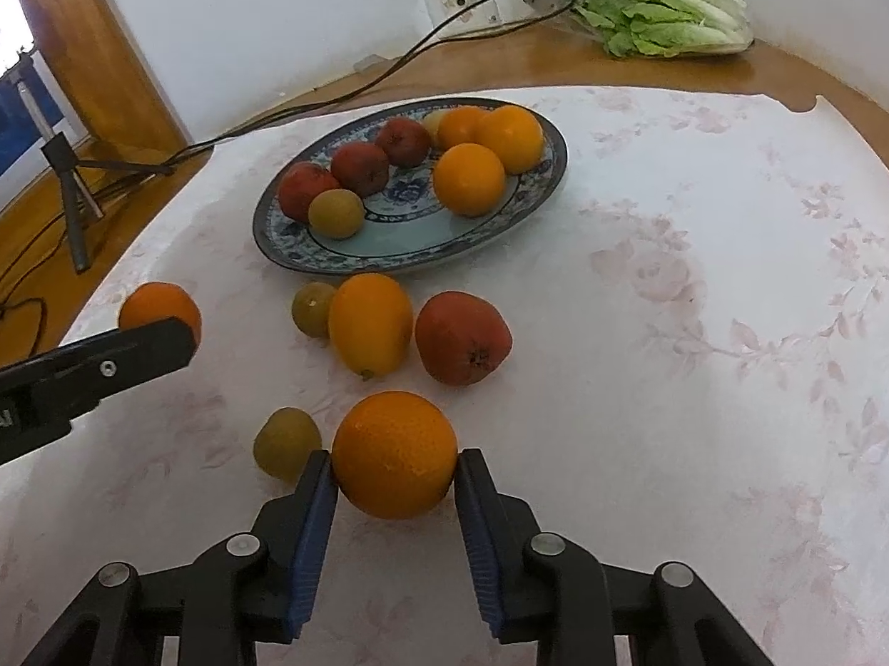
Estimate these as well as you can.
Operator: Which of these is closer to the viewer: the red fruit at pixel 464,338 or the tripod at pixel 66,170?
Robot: The nearer one is the red fruit.
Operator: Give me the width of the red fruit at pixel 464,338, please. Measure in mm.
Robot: The red fruit at pixel 464,338: about 30 millimetres.
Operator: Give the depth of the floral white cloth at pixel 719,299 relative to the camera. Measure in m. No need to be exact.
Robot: Roughly 0.14 metres.
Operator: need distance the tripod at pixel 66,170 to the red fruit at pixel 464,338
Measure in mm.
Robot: 462 millimetres
